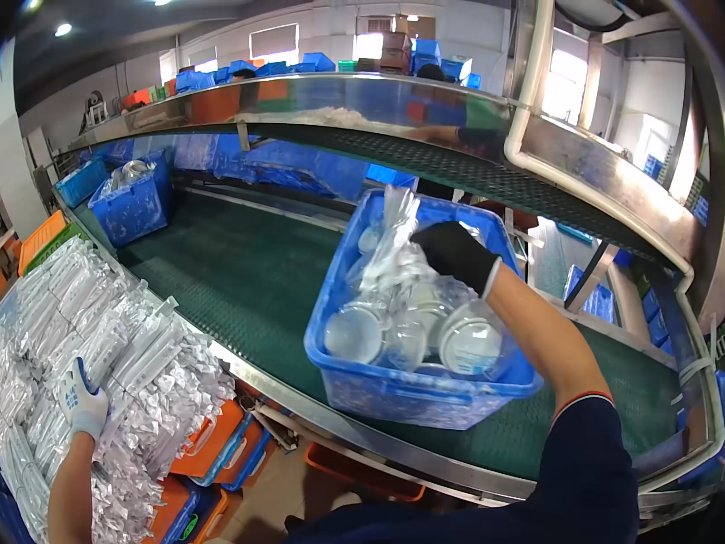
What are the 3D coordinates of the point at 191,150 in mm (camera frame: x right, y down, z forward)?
(-944, -692, 1225)

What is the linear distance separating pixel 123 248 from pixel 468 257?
1472mm

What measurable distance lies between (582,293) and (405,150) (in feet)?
2.56

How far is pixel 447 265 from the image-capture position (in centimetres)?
39.9

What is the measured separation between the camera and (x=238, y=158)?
1178 mm

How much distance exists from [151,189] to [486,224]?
1.31 metres

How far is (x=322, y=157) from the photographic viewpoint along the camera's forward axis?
933mm

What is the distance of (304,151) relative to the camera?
0.90 meters

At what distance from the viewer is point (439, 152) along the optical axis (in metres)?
0.57

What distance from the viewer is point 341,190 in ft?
3.81

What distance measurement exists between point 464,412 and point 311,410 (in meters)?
0.32

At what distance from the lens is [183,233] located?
1.08 m

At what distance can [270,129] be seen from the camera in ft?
1.95

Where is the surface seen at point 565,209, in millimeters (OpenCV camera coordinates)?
(406, -129, 434)

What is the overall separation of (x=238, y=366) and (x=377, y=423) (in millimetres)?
377

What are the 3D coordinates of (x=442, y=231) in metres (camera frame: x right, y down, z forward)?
(0.126, -0.064, 0.423)

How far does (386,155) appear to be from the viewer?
0.53 m
